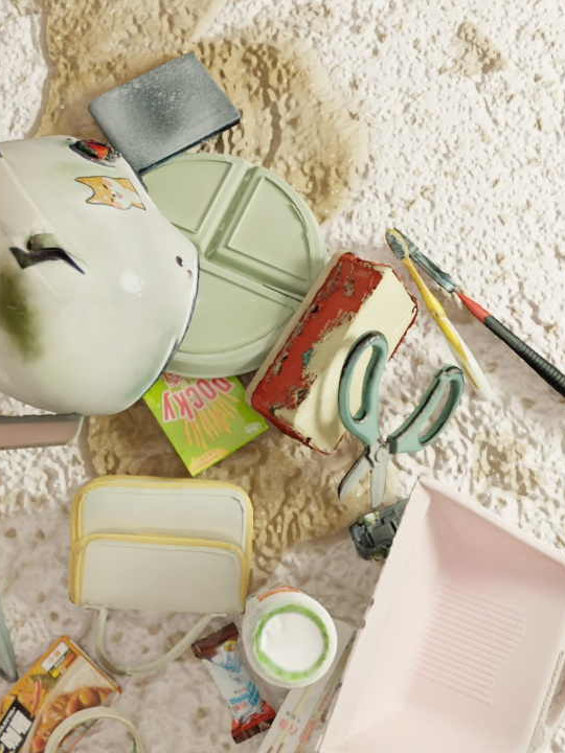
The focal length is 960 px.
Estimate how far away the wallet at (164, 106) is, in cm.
91.8
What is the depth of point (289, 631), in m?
0.75
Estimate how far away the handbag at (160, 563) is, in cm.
85.9
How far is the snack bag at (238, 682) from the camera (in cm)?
85.1
